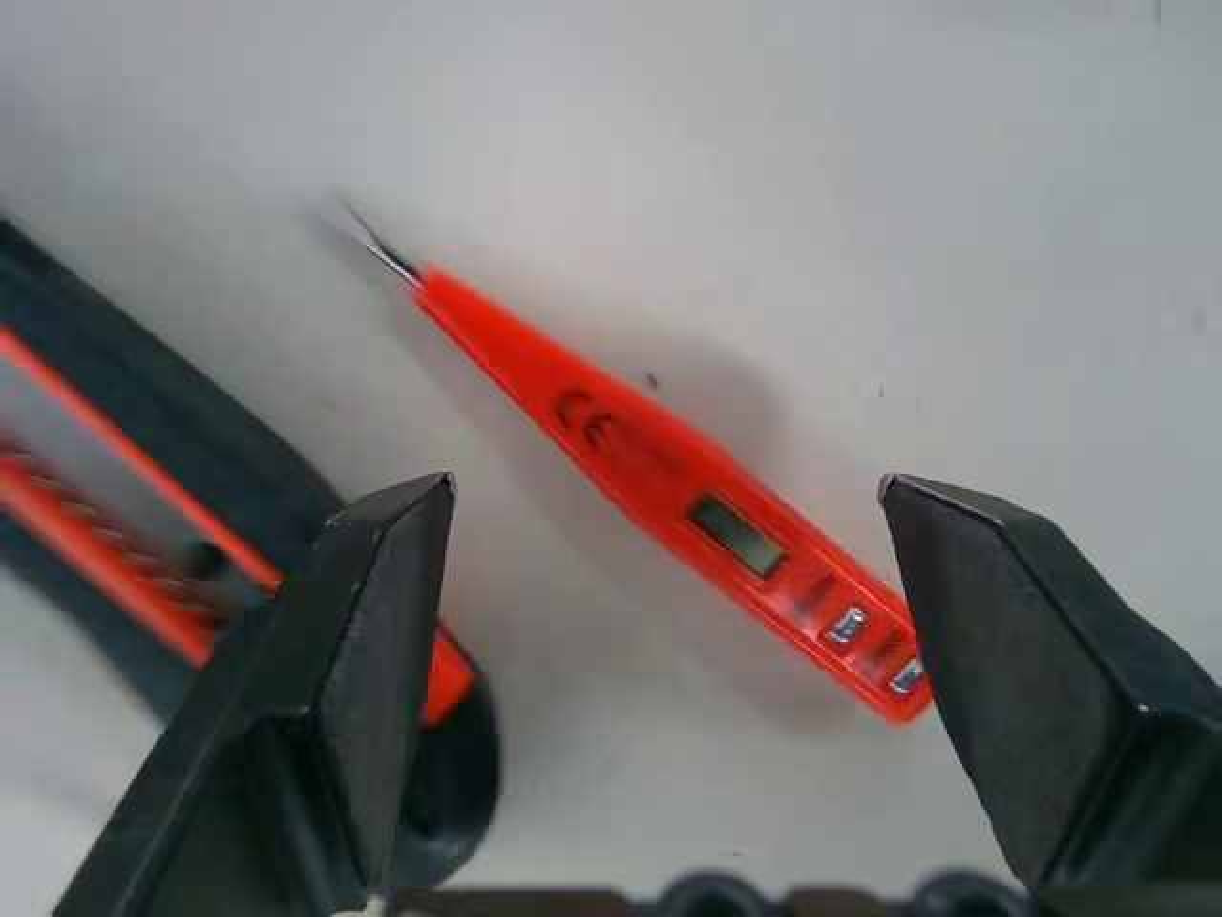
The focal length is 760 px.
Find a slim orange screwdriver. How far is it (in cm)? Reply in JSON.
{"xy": [671, 512], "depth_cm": 11.0}
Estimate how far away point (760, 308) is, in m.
0.116
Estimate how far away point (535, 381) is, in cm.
10.7
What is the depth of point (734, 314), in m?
0.115
